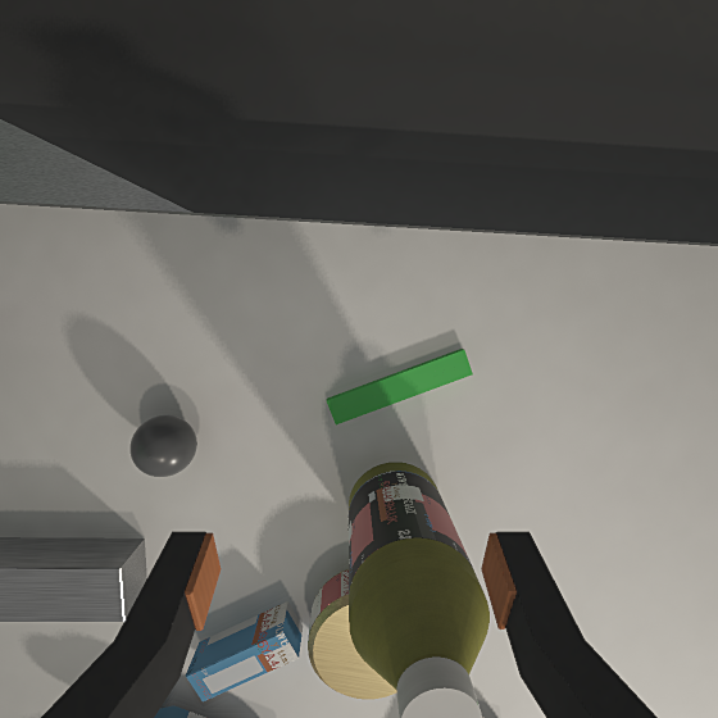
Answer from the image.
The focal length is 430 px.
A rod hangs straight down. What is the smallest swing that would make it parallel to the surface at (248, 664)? Approx. 90 degrees
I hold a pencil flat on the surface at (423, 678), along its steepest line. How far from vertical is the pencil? Approx. 0 degrees
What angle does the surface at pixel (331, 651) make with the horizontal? Approx. 0 degrees
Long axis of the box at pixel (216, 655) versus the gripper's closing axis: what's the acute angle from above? Approx. 27 degrees
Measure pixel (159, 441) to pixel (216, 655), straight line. Approx. 16.5cm
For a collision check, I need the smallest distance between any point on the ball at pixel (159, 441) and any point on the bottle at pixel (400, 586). Approx. 10.9cm
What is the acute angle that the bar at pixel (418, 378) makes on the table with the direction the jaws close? Approx. 21 degrees
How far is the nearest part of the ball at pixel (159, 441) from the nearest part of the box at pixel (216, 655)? Approx. 13.0cm
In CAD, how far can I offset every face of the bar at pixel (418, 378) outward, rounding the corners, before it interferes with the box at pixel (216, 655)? Approx. 14.4cm
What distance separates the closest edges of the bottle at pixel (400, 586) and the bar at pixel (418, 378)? Approx. 4.1cm
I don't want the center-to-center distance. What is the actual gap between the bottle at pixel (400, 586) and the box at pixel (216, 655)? Approx. 7.6cm
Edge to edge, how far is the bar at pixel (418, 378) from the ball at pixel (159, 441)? Approx. 8.9cm
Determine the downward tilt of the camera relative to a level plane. Approx. 80 degrees
